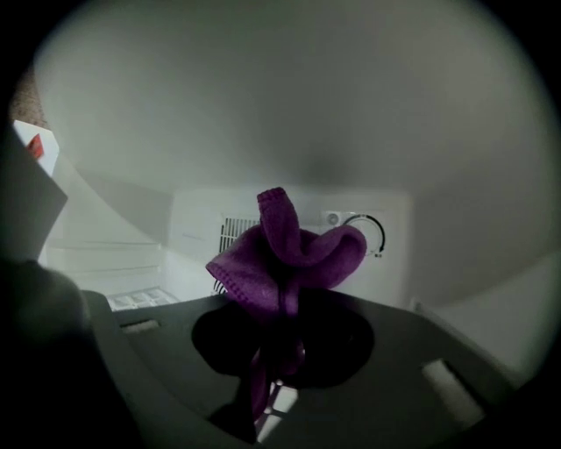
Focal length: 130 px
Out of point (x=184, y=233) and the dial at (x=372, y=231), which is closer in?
the dial at (x=372, y=231)
